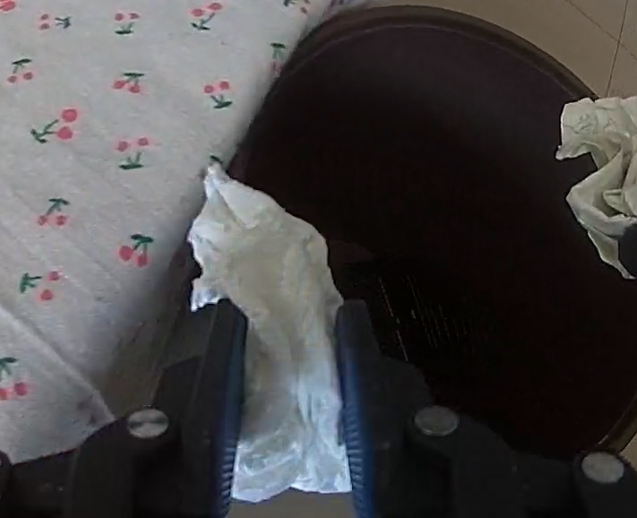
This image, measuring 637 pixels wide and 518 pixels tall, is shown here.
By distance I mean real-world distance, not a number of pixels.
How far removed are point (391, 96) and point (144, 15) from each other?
0.173 metres

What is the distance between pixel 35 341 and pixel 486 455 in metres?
0.126

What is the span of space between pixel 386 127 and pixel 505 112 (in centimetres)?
8.1

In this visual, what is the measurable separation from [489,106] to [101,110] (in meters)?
0.245

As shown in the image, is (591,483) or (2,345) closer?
(591,483)

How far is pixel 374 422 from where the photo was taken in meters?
0.083

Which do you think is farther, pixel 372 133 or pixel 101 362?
pixel 372 133

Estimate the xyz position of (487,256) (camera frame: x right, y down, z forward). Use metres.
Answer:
(0.134, 0.000, 0.425)

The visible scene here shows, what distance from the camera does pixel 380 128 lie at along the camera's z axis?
35.8 centimetres

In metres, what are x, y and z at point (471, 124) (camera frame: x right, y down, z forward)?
(0.102, -0.087, 0.346)

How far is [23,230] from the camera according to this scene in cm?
15.4

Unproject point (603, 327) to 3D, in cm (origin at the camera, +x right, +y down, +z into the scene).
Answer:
(17.4, 4.7, 30.6)

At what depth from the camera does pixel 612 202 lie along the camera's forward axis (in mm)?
172

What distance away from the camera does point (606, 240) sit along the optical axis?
7.29 inches

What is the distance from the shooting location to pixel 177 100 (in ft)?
0.608

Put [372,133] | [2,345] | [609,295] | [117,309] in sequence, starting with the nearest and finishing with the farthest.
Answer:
[2,345]
[117,309]
[609,295]
[372,133]

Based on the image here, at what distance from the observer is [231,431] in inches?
3.48

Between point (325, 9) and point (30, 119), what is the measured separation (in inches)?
5.31

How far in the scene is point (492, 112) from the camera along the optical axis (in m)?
0.333

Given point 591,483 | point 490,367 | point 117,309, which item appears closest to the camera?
point 591,483

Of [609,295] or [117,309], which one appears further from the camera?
[609,295]

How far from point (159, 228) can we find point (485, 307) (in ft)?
1.104

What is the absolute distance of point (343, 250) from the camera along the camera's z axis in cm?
53.2
